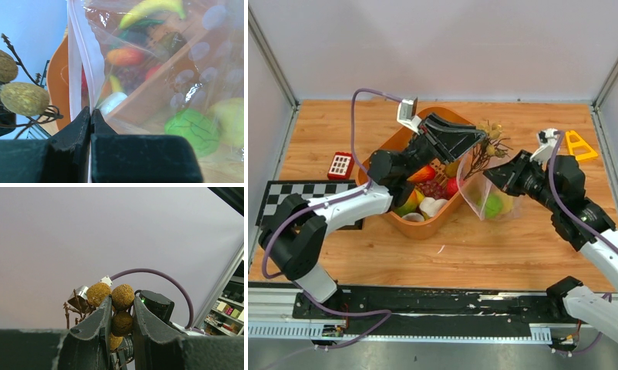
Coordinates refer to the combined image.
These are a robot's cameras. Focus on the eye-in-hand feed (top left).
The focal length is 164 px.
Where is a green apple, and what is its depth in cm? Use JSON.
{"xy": [192, 127], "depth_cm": 28.7}
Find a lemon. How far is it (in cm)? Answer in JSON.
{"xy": [239, 122], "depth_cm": 27.1}
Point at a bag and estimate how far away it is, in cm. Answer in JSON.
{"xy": [182, 76], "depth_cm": 30.9}
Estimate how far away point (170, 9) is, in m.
0.364
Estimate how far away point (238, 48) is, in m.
0.298
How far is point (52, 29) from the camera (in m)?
0.814
